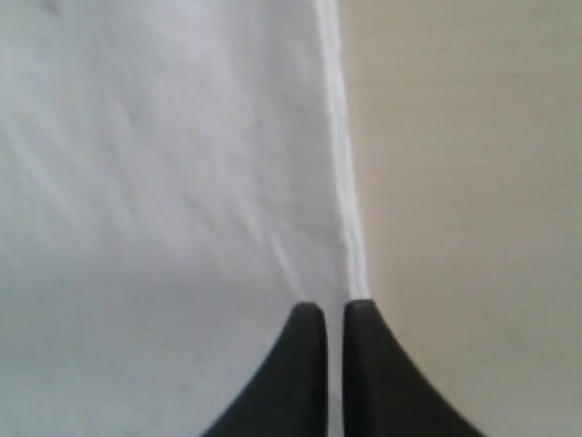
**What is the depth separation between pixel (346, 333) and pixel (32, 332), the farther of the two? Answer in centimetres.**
Approx. 7.4 cm

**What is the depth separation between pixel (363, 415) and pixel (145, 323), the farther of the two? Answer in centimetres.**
Approx. 8.0 cm

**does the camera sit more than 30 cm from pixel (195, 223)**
No

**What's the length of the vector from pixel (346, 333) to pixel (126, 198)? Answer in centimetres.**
Approx. 6.9 cm

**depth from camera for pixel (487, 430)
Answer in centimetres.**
Approx. 14.6 cm

